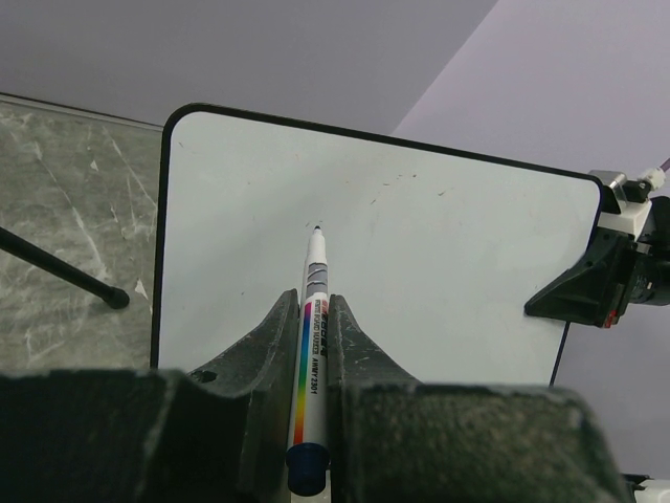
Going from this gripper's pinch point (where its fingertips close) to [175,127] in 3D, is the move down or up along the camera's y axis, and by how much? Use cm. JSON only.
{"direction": "up", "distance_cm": 9.8}

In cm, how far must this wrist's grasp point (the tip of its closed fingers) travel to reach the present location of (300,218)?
16.1

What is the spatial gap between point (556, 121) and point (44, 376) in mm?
868

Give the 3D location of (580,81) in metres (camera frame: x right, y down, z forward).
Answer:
(0.435, -0.305, 0.715)

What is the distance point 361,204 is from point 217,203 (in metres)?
0.11

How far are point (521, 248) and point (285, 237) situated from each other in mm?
233

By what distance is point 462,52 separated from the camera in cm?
85.5

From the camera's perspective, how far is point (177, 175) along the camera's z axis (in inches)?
10.46

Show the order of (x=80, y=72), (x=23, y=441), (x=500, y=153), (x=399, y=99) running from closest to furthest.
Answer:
(x=23, y=441) < (x=80, y=72) < (x=500, y=153) < (x=399, y=99)

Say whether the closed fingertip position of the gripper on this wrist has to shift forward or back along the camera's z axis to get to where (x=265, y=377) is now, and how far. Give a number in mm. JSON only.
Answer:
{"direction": "back", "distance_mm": 74}

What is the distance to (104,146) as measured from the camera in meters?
0.55

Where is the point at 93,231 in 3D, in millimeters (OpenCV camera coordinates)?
(-265, -26, 450)

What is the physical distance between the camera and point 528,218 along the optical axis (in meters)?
0.38

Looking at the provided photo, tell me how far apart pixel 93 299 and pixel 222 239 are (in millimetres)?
199

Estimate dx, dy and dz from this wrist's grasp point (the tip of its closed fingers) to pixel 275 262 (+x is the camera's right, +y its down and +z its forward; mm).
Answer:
(-37, -12, 154)

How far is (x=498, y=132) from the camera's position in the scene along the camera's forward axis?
81.4cm

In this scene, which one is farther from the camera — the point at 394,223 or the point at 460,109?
the point at 460,109

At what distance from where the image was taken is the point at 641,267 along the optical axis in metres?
0.41

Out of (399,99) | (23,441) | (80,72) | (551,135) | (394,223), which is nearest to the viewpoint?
(23,441)

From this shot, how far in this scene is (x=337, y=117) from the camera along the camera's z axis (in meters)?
0.86

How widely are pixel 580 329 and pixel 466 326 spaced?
0.47 metres

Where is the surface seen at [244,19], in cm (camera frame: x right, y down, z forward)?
(-13.4, -35.1, 60.8)

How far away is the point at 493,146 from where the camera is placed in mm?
822

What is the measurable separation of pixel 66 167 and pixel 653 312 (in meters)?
0.88

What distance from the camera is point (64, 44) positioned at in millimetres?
524

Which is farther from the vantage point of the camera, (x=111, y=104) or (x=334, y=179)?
(x=111, y=104)

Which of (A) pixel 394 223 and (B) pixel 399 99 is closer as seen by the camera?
(A) pixel 394 223
